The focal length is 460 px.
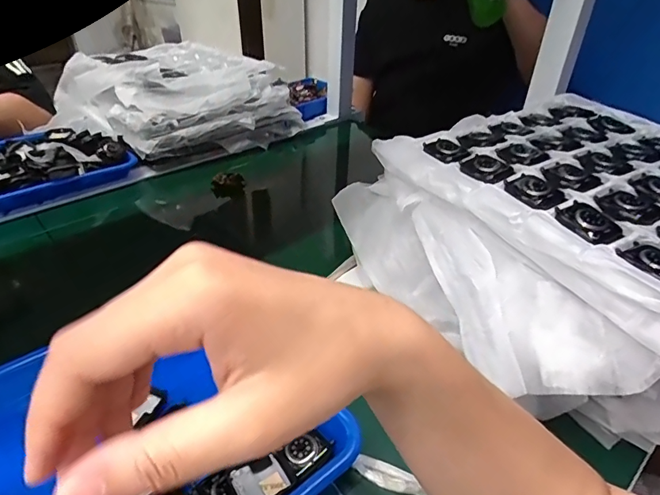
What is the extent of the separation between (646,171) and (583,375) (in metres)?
0.203

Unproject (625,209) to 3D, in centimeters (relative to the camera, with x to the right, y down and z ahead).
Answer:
(23.6, -3.0, 36.3)

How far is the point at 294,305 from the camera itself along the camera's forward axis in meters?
0.158

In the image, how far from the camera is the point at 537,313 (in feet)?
1.196

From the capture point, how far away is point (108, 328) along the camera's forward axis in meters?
0.131

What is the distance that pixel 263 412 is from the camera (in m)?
0.144

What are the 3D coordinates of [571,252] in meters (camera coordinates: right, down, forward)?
(0.180, 0.004, 0.340)

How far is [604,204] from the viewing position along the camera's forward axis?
37.7 centimetres

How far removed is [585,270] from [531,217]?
0.195ft

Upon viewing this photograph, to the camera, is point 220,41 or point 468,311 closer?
point 468,311

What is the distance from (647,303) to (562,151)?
0.187 meters

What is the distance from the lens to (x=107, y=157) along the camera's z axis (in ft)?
2.383

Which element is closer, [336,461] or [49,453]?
[49,453]

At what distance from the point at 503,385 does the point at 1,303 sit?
3.499 feet

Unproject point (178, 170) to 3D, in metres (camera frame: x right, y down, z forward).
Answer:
(-0.259, -0.132, 0.779)

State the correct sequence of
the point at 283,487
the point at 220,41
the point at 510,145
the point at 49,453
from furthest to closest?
the point at 220,41
the point at 510,145
the point at 283,487
the point at 49,453

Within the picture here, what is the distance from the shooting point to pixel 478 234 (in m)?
0.417

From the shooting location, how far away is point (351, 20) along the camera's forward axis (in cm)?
87.4

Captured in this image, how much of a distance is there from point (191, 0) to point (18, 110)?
1156mm

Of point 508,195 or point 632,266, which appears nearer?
point 632,266

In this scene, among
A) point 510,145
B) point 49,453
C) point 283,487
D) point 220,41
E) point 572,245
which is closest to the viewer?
point 49,453

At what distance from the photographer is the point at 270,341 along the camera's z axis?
14.6 cm

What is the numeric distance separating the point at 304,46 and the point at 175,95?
111.2 cm
